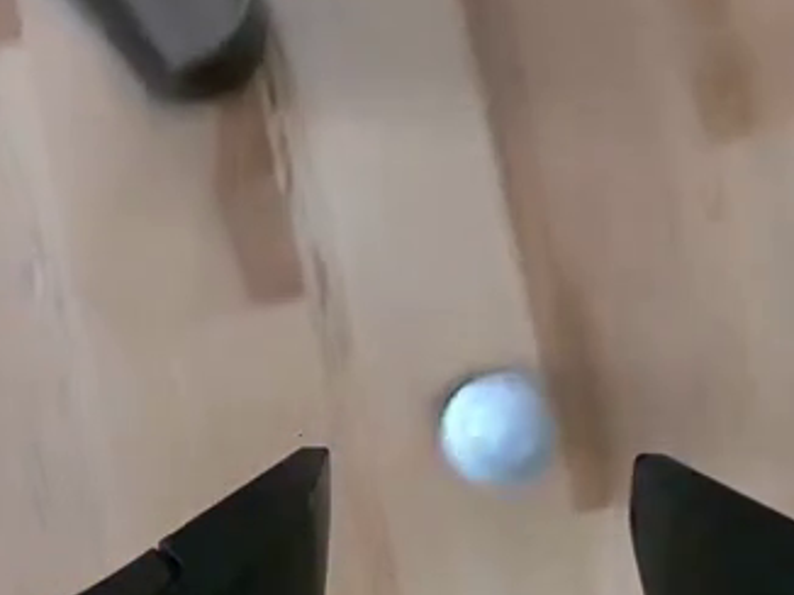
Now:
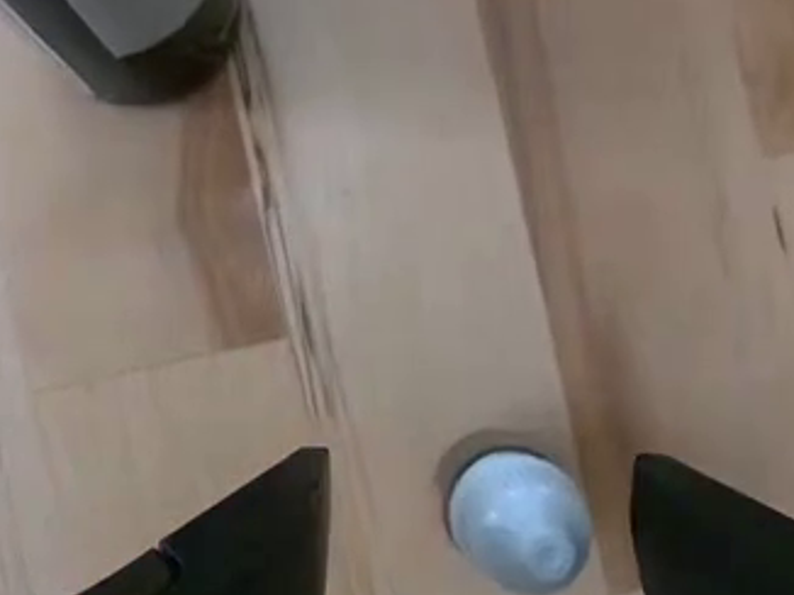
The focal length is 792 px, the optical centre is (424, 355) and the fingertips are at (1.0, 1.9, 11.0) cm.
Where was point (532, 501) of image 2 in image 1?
[509, 425]
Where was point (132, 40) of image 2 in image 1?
[187, 54]
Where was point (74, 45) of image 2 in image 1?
[141, 58]
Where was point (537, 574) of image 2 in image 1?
[514, 486]
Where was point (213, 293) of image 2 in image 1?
[244, 261]
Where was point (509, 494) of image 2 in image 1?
[490, 419]
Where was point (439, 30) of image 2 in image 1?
[431, 41]
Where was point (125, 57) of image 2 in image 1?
[179, 66]
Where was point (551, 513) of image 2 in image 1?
[526, 435]
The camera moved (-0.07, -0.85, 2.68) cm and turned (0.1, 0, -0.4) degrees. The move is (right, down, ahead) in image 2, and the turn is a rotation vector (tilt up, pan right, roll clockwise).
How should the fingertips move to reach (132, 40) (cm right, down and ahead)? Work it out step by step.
Same point in image 1: (187, 54)
Lens distortion: small
With the camera's turn undone = (187, 54) rotated by (-0.1, 0, 0.4) degrees = (189, 54)
Parallax in x = 189 - 132 = 57 px
Pixels from centre = 189 - 424 = -235 px
Depth = (focal length × move right - pixels from centre × move ahead) / parallax = (792 × (-0.07) - (-235) × 2.68) / 57 = (-55.44 - (-629.8)) / 57 = 574.36 / 57 = 10.1 cm
Right of the camera = (x - centre x) × depth / focal length = (132 - 424) × 10.1 / 792 = -3.7 cm
Down from the camera = (y - centre y) × depth / focal length = (40 - 355) × 10.1 / 792 = -4.0 cm
From the fingertips = (right, down, depth) - fingertips = (-3.7, -4.0, 10.1) - (1.0, 1.9, 11.0) = (-4.7, -5.9, -0.9) cm
Is that point where the fingertips would close? no
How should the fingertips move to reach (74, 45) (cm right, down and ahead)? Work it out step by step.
Same point in image 1: (141, 58)
Lens distortion: small
With the camera's turn undone = (141, 58) rotated by (-0.1, 0, 0.4) degrees = (143, 58)
Parallax in x = 143 - 74 = 69 px
Pixels from centre = 143 - 424 = -281 px
Depth = (focal length × move right - pixels from centre × move ahead) / parallax = (792 × (-0.07) - (-281) × 2.68) / 69 = (-55.44 - (-753.08)) / 69 = 697.64 / 69 = 10.1 cm
Right of the camera = (x - centre x) × depth / focal length = (74 - 424) × 10.1 / 792 = -4.5 cm
Down from the camera = (y - centre y) × depth / focal length = (45 - 355) × 10.1 / 792 = -4.0 cm
From the fingertips = (right, down, depth) - fingertips = (-4.5, -4.0, 10.1) - (1.0, 1.9, 11.0) = (-5.5, -5.9, -0.9) cm
Is that point where the fingertips would close? no
